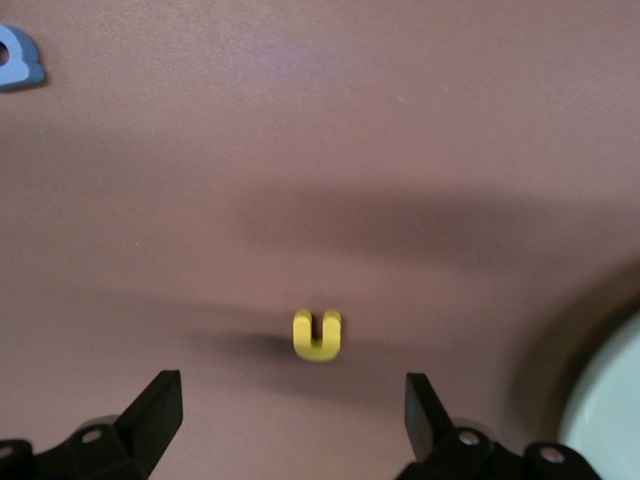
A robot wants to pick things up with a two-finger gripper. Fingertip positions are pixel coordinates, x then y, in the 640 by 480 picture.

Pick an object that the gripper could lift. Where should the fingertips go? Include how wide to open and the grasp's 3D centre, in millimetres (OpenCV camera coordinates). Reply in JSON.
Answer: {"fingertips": [[273, 330], [360, 334]], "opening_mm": 44, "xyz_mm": [-3, 46, 194]}

